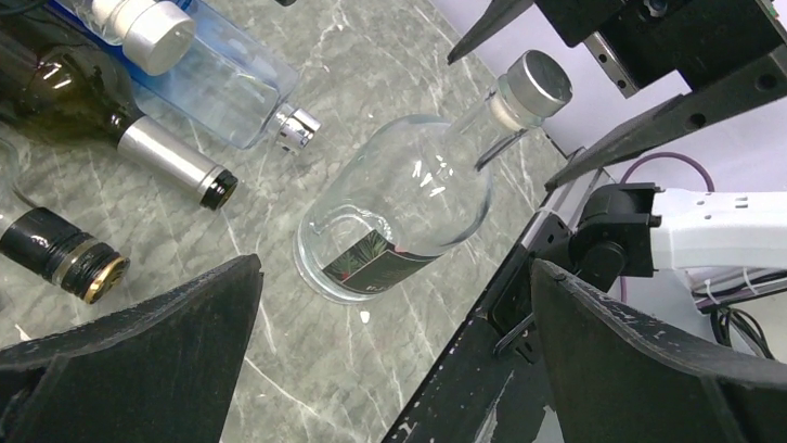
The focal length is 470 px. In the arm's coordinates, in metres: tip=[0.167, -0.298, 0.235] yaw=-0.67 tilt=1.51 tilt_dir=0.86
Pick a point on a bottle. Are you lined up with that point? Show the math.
Bottle: at (403, 204)
Going straight down, the gripper lands at: (218, 404)
Gap right in the picture ~ 0.051 m
Gap up in the picture ~ 0.095 m
Picture right, in the arm's axes = (cos(yaw), sin(yaw)) = (cos(-0.67), sin(-0.67)) = (0.784, -0.621)
Picture up, in the arm's axes = (-sin(yaw), cos(yaw)) = (0.621, 0.784)
Move = gap right * picture right + gap up * picture up = 0.051 * (0.784, -0.621) + 0.095 * (0.621, 0.784) = (0.099, 0.043) m
New position = tip + move = (0.167, -0.298) + (0.099, 0.043) = (0.266, -0.255) m
Length of the move = sqrt(0.099**2 + 0.043**2) = 0.108 m
Lined up (within 0.02 m)? 0.108 >= 0.02, so no
